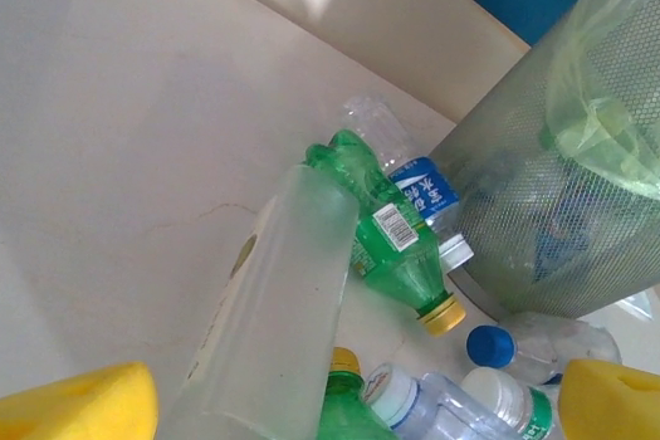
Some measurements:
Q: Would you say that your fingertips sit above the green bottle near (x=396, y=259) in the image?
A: no
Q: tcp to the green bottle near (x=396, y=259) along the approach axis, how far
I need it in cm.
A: 20.9 cm
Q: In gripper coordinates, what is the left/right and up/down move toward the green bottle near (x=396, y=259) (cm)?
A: 2.8 cm to the right; 10.3 cm down
